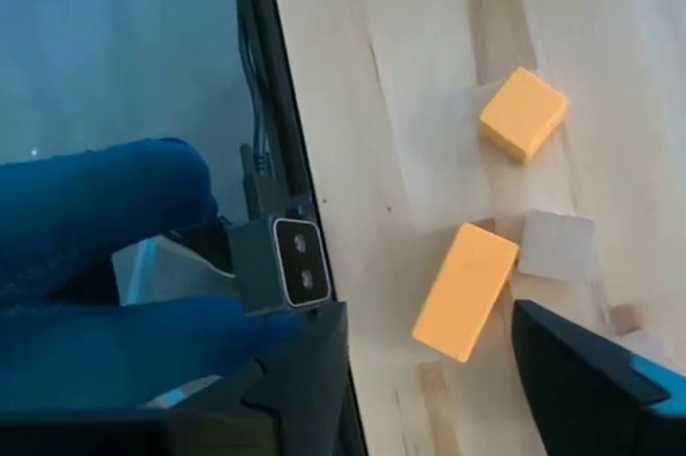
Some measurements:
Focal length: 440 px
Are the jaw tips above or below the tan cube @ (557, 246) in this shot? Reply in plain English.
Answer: The jaw tips appear below the tan cube @ (557, 246) in the shot.
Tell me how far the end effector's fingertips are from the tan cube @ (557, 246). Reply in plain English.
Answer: Straight-line range from the fingertips to the tan cube @ (557, 246): 104 millimeters.
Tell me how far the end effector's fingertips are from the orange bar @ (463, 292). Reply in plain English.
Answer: Straight-line range from the fingertips to the orange bar @ (463, 292): 94 millimeters.
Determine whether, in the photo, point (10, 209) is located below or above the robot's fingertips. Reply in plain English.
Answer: Point (10, 209) appears above the robot's fingertips in the photo.
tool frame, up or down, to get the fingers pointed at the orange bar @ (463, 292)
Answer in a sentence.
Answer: For pointing at the orange bar @ (463, 292), the required vertical shift in gripper coordinates is down.
